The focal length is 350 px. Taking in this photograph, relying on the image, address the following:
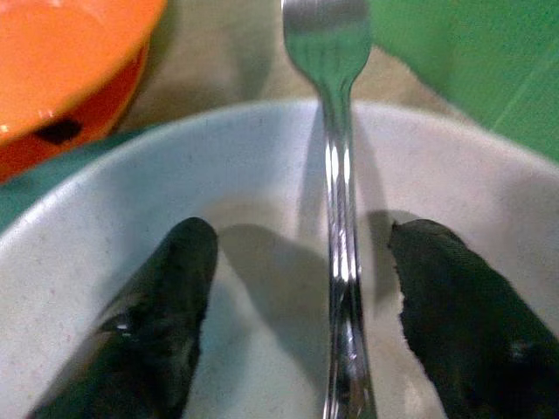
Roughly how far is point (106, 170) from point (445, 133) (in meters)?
0.087

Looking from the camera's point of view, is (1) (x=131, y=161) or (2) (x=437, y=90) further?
(2) (x=437, y=90)

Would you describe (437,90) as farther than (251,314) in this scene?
Yes

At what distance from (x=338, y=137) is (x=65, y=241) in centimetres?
7.7

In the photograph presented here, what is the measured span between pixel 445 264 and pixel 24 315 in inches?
3.81

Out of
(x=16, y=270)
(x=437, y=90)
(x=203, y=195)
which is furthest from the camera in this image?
(x=437, y=90)

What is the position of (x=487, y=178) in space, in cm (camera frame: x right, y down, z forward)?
(5.5, -0.7, 9.3)

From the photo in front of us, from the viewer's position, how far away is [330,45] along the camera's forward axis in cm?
12.2

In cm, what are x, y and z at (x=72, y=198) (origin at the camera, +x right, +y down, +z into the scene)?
(-5.0, -0.2, 8.6)

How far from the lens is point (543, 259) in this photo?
0.291ft

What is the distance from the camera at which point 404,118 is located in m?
0.095

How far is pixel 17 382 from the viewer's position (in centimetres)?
8.2

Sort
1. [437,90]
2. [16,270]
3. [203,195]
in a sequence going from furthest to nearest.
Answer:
[437,90], [203,195], [16,270]

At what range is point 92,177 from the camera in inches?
3.43

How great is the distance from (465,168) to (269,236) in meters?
0.060

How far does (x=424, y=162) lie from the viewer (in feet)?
0.326

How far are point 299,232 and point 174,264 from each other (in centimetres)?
4.6

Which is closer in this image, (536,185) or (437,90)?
(536,185)

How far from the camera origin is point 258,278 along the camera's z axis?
0.117 meters

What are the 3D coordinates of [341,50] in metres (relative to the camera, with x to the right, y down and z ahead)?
(0.021, -0.053, 0.122)

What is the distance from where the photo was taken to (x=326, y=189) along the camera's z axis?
0.108 meters

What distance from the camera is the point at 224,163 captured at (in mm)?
101
